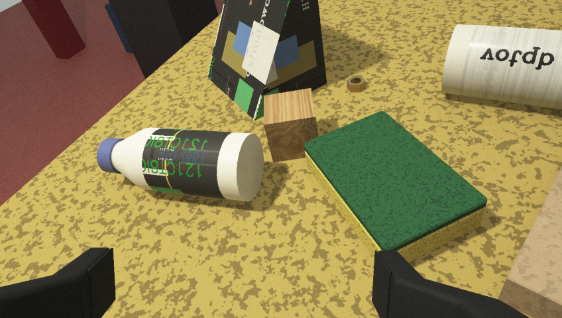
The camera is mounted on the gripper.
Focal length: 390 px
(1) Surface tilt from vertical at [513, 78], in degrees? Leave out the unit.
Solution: 11
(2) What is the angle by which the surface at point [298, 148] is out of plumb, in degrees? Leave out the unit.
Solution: 0
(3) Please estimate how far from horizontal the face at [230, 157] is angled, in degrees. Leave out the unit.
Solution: 30
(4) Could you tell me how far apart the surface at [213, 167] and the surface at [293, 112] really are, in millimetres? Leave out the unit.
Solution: 79
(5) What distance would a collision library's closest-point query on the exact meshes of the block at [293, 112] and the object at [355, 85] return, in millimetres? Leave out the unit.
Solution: 58
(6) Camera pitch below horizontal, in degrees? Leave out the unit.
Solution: 42
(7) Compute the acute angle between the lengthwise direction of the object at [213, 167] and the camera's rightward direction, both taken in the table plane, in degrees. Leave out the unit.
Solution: 17
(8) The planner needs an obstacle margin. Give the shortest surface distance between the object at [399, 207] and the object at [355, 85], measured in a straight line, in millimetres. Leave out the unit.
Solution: 68
